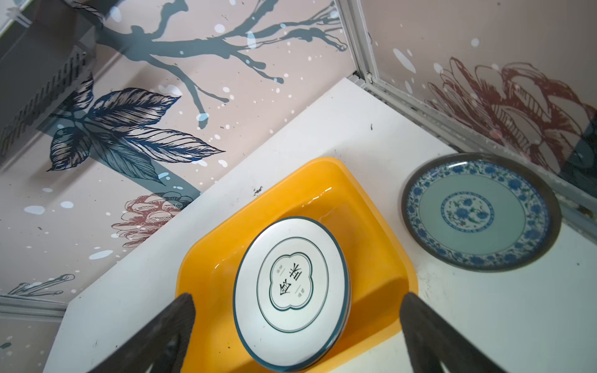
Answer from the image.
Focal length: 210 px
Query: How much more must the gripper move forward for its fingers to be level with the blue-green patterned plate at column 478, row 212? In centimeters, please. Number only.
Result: 16.2
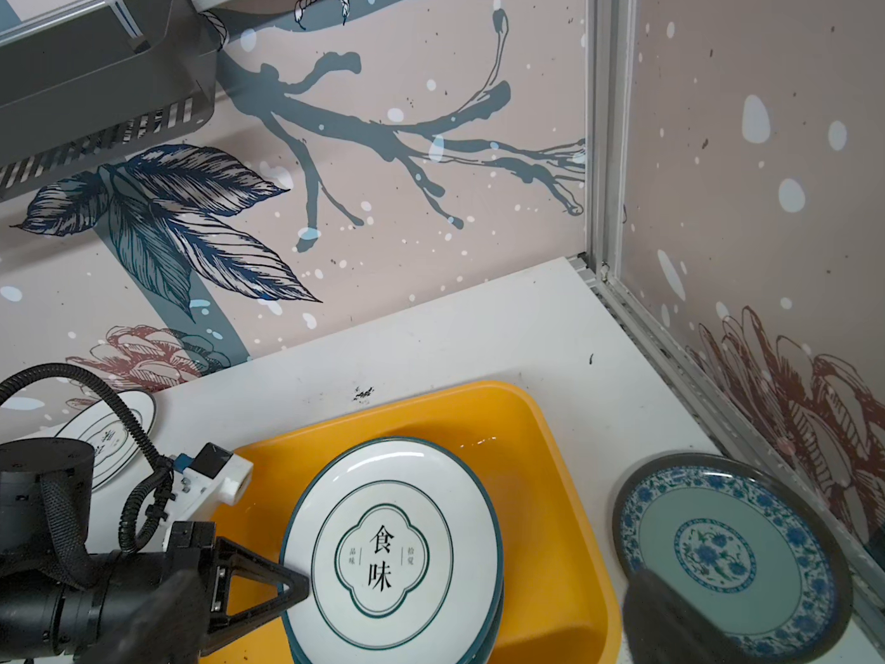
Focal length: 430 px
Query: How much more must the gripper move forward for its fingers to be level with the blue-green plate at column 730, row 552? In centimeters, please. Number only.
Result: 17.4
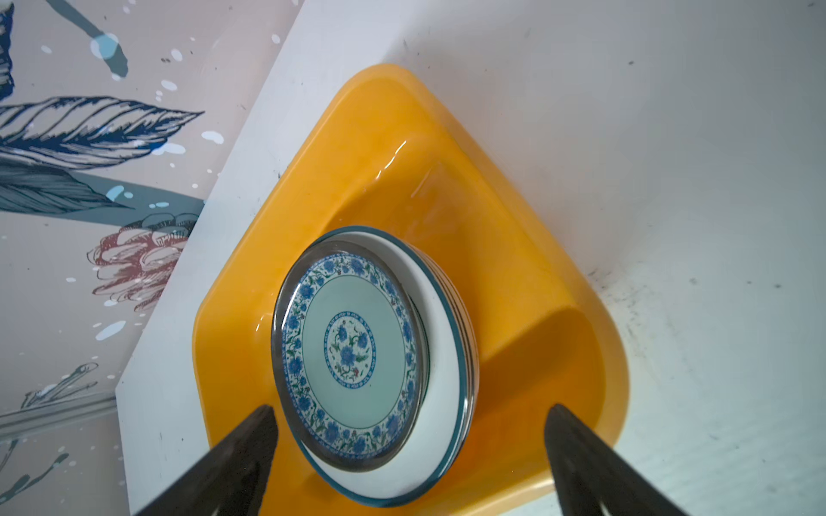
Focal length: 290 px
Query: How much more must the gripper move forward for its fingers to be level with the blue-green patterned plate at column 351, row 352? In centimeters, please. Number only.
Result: 10.4
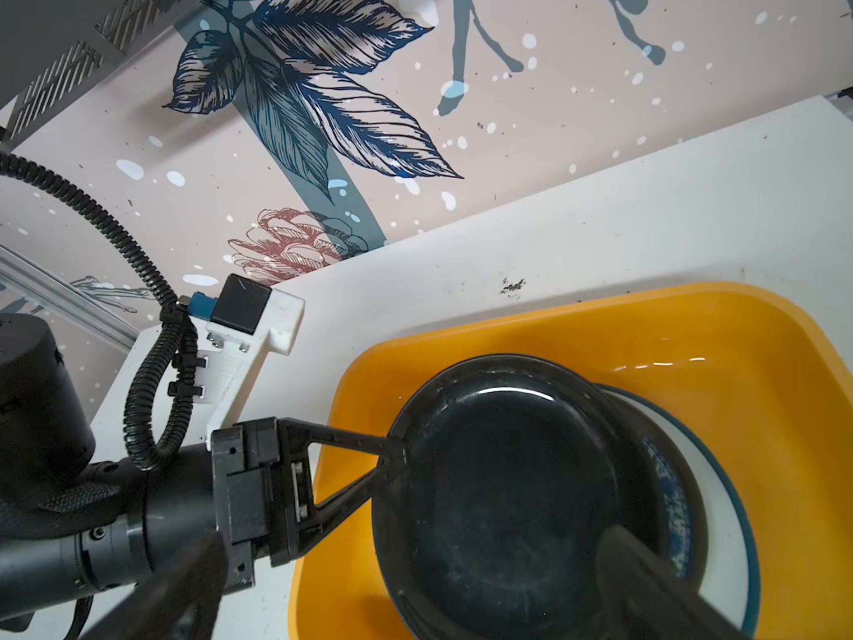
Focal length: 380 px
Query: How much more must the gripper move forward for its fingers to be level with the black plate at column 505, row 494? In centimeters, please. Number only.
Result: 8.7
